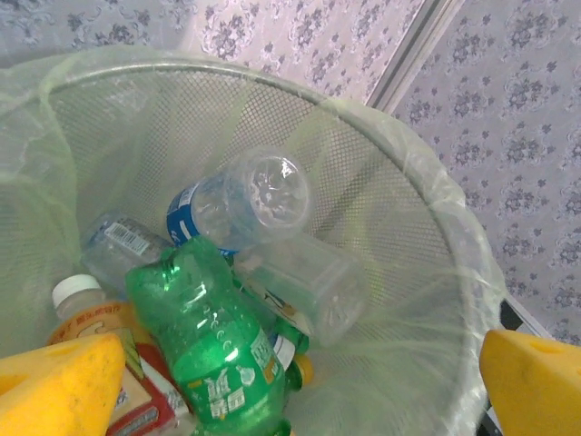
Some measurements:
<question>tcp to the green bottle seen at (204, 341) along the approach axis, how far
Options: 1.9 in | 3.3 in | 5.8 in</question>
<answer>3.3 in</answer>
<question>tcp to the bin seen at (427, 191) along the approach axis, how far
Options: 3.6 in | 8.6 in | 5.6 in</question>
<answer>5.6 in</answer>
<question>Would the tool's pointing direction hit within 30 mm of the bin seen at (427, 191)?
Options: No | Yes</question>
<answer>No</answer>
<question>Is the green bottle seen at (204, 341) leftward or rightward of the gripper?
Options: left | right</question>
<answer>left</answer>
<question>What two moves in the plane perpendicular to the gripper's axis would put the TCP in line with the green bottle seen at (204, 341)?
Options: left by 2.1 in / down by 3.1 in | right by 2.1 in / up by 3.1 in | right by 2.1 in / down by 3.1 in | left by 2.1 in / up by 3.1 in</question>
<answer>left by 2.1 in / down by 3.1 in</answer>
